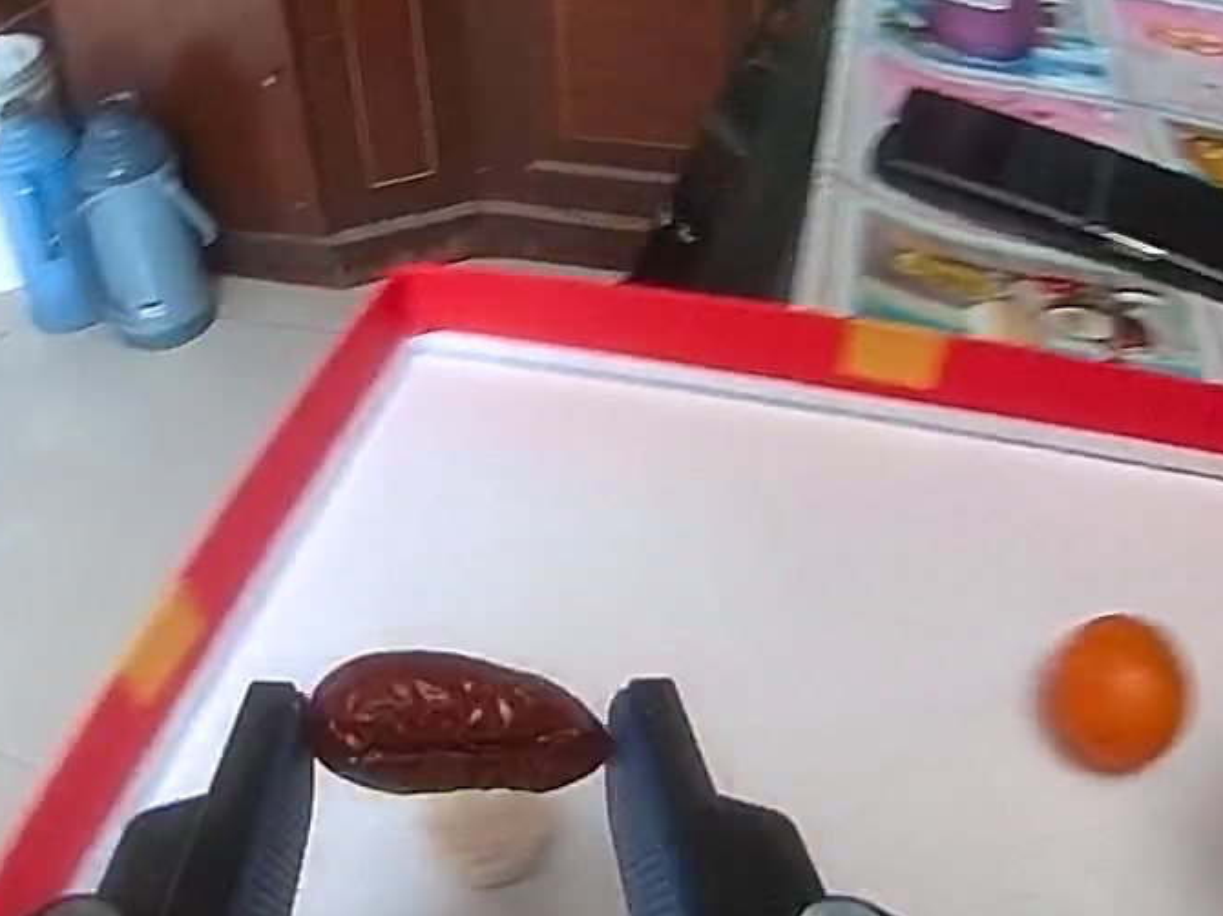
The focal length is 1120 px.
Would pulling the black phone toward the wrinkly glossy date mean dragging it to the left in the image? Yes.
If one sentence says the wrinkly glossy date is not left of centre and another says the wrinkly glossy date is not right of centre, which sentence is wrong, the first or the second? The first.
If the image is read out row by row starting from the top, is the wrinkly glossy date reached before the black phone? No.
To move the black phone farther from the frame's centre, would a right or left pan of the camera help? Left.
